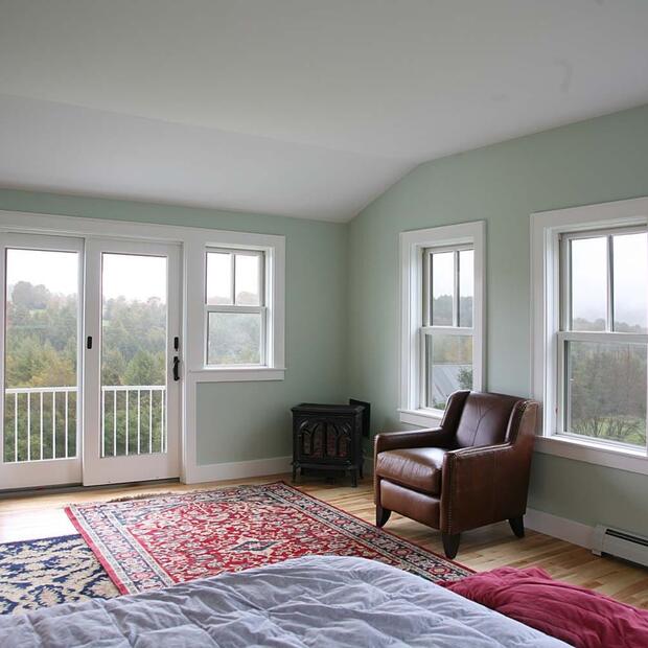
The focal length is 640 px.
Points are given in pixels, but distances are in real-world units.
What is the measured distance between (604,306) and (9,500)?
167 inches

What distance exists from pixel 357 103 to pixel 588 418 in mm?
2347

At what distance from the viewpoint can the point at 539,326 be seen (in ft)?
13.4

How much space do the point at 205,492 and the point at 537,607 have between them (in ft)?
12.0

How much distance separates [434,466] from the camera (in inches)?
145

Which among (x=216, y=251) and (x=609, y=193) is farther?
(x=216, y=251)

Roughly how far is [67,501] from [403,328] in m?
2.83

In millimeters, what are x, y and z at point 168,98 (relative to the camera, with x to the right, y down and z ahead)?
(-854, -1240, 3543)

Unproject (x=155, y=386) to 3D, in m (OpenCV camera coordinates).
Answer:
(-1.37, 0.50, 5.22)

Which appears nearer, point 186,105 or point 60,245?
point 186,105

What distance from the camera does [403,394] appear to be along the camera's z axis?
5199 mm

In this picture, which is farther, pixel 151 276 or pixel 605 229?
pixel 151 276

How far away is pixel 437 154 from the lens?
4.77m

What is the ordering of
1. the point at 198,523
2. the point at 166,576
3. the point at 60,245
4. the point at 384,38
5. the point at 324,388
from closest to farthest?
the point at 384,38 → the point at 166,576 → the point at 198,523 → the point at 60,245 → the point at 324,388

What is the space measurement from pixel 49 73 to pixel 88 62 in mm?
303

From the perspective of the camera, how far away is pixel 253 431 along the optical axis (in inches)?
217

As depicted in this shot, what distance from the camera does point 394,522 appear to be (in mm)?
4270

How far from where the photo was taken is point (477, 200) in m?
4.56

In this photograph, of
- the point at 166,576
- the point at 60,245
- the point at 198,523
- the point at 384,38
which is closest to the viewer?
the point at 384,38

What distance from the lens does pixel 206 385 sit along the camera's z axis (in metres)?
5.30

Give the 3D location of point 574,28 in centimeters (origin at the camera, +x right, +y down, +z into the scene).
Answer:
(103, -122, 265)

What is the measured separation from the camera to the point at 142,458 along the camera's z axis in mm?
5156

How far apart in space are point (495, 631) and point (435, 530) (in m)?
2.81
